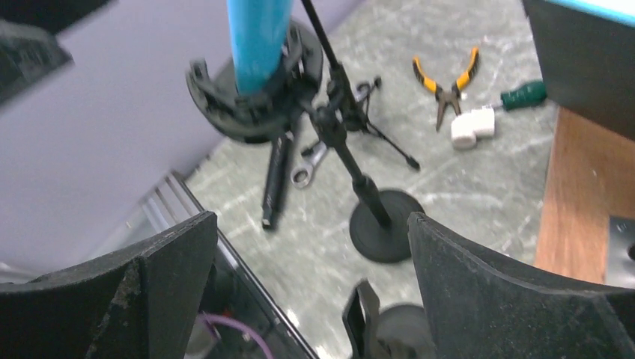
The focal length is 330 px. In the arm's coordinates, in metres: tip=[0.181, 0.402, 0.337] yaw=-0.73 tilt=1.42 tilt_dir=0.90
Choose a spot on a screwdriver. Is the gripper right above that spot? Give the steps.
Screwdriver: pixel (524, 93)
Going straight down, the gripper lands at: (416, 316)
Error right in the image ~ 0.196 m
Error up in the image ~ 0.279 m
Image right, in the arm's axes = (cos(yaw), sin(yaw)) = (cos(-0.73), sin(-0.73)) = (0.745, -0.667)
Image up, in the arm's axes = (-sin(yaw), cos(yaw)) = (0.667, 0.745)
Move = error right * image right + error up * image up = 0.196 * (0.745, -0.667) + 0.279 * (0.667, 0.745) = (0.332, 0.077) m
New position = tip + move = (0.181, 0.402) + (0.332, 0.077) = (0.513, 0.479) m
Length of the move = sqrt(0.332**2 + 0.077**2) = 0.341 m
Lined up (within 0.02 m)? 0.341 >= 0.02, so no
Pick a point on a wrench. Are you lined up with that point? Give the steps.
Wrench: pixel (307, 168)
Going straight down, the gripper lands at: (416, 316)
Error right in the image ~ -0.143 m
Error up in the image ~ 0.237 m
Image right, in the arm's axes = (cos(yaw), sin(yaw)) = (cos(-0.73), sin(-0.73)) = (0.745, -0.667)
Image up, in the arm's axes = (-sin(yaw), cos(yaw)) = (0.667, 0.745)
Move = error right * image right + error up * image up = -0.143 * (0.745, -0.667) + 0.237 * (0.667, 0.745) = (0.052, 0.272) m
New position = tip + move = (0.181, 0.402) + (0.052, 0.272) = (0.233, 0.674) m
Length of the move = sqrt(0.052**2 + 0.272**2) = 0.277 m
Lined up (within 0.02 m)? 0.277 >= 0.02, so no
